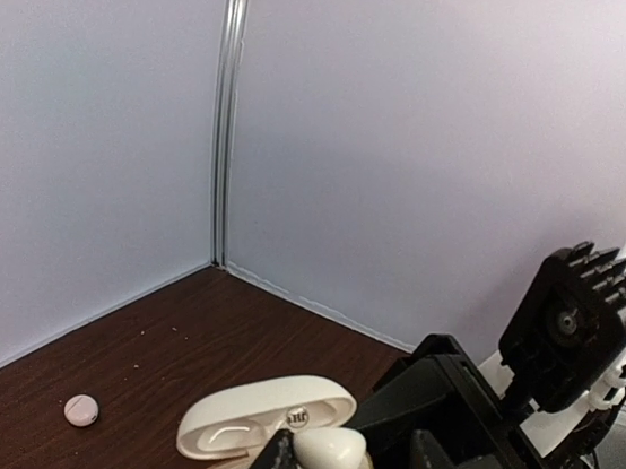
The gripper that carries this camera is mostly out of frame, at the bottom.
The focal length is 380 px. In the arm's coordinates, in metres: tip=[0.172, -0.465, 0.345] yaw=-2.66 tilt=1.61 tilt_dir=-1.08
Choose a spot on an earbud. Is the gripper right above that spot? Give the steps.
Earbud: at (330, 453)
Going straight down, the gripper lands at: (352, 448)
Error right in the picture ≈ -0.006 m
Error up in the picture ≈ -0.003 m
Picture right, in the arm's axes = (cos(yaw), sin(yaw)) = (cos(-2.66), sin(-2.66)) = (-0.886, -0.463)
Picture up, in the arm's axes = (-sin(yaw), cos(yaw)) = (0.463, -0.886)
Move = error right × picture right + error up × picture up = -0.006 × (-0.886, -0.463) + (-0.003) × (0.463, -0.886) = (0.004, 0.005) m
Goal = tip + move = (0.172, -0.465) + (0.004, 0.005) = (0.176, -0.460) m
Distance to move = √(0.004² + 0.005²) = 0.006 m
Lined up (within 0.02 m)? 0.006 < 0.02, so yes
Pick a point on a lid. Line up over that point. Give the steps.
Lid: at (234, 420)
Going straight down, the gripper lands at: (352, 448)
Error right in the picture ≈ -0.032 m
Error up in the picture ≈ 0.001 m
Picture right, in the arm's axes = (cos(yaw), sin(yaw)) = (cos(-2.66), sin(-2.66)) = (-0.886, -0.463)
Picture up, in the arm's axes = (-sin(yaw), cos(yaw)) = (0.463, -0.886)
Move = error right × picture right + error up × picture up = -0.032 × (-0.886, -0.463) + 0.001 × (0.463, -0.886) = (0.029, 0.014) m
Goal = tip + move = (0.172, -0.465) + (0.029, 0.014) = (0.201, -0.451) m
Distance to move = √(0.029² + 0.014²) = 0.032 m
Already lined up (within 0.02 m)? 0.032 ≥ 0.02, so no
